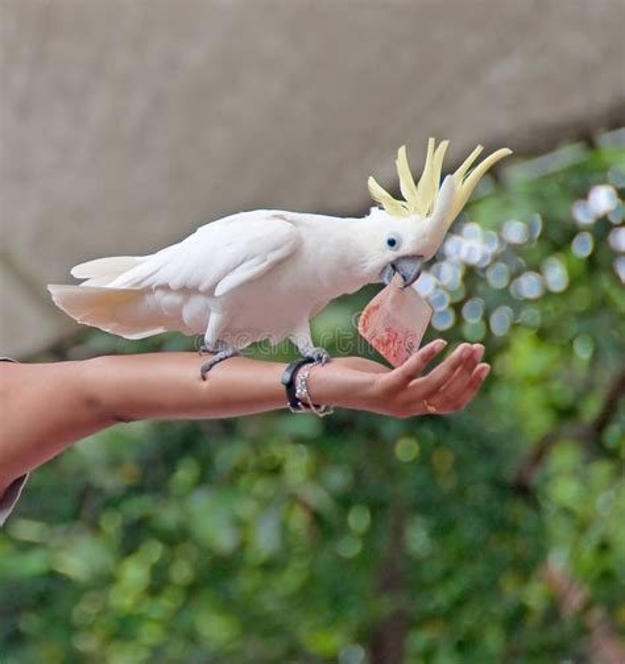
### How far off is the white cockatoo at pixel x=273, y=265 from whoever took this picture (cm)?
roughly 195.2 cm

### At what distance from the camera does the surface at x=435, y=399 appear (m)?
roughly 1.885 m

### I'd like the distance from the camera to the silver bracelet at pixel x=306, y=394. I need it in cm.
roughly 191.0 cm

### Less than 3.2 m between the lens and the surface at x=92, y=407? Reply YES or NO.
YES

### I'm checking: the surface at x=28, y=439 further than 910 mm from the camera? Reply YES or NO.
YES

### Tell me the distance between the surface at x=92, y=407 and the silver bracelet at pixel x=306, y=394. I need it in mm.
roughly 257 mm

